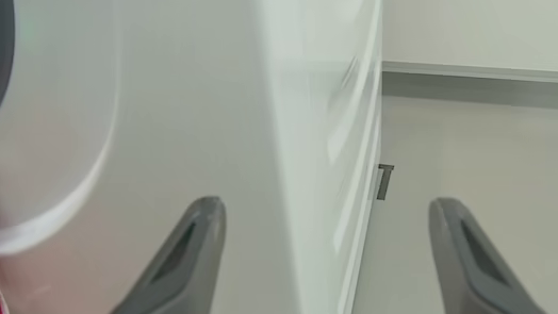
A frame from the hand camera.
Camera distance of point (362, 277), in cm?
About 59.3 centimetres.
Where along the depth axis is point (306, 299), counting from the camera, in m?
The camera is 0.312 metres from point (306, 299).
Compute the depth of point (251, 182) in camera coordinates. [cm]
I'd estimate 26.0 centimetres.
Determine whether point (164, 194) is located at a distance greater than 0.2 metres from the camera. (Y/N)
Y
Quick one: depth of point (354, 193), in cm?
Looks like 50.8 centimetres.
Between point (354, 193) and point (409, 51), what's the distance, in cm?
It comes to 40.0 centimetres.
